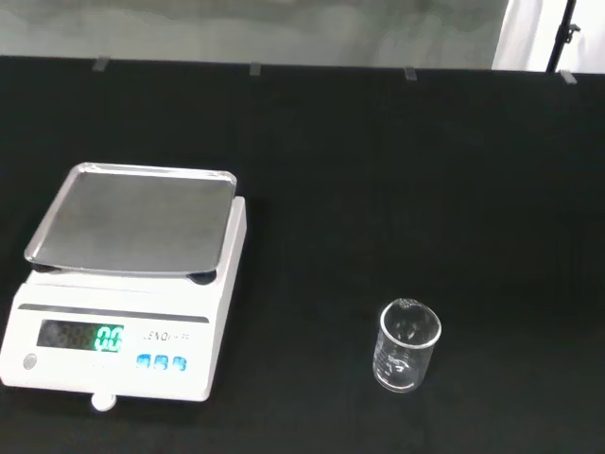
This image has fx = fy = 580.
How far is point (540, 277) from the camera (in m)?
0.66
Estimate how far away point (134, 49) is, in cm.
110.0
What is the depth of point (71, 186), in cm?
62.3
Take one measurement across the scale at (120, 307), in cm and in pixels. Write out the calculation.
Physical size ≈ 26.0 cm
Edge pixels: (97, 409), (150, 168)
Size in pixels = √((150 - 97)² + (409 - 168)²) = 247 px
